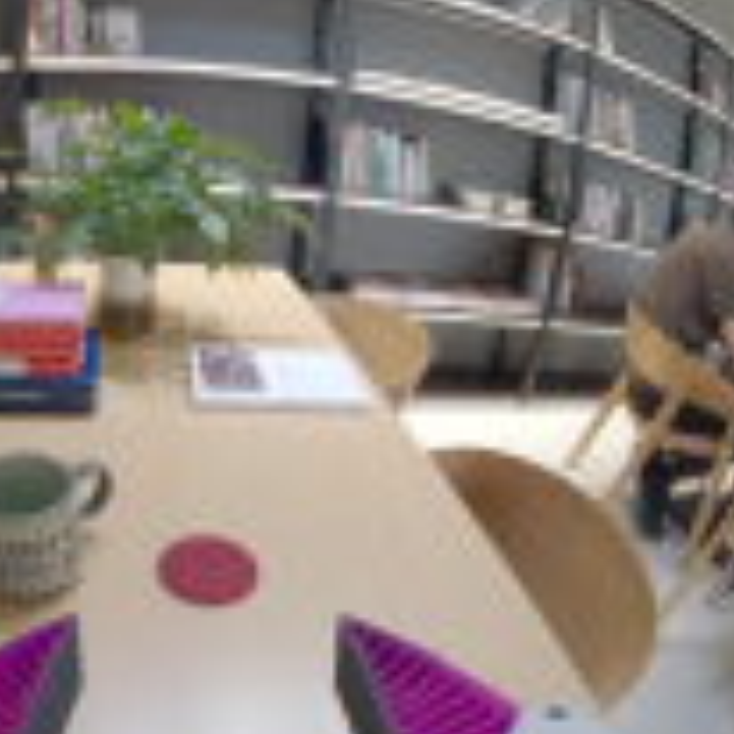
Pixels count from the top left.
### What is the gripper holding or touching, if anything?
The gripper isn't holding anything.

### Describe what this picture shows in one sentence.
A light wooden table with a mug, a round red coaster, some books and a potted plant stands in a room lined with bookshelves, with a person sitting on a chair to the right.

### Could you estimate how much farther the point at 267,374 is from the camera than the wooden table at 188,659? A rough figure will do.
44 cm.

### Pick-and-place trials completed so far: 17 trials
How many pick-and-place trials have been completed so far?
17 trials

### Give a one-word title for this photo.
Library

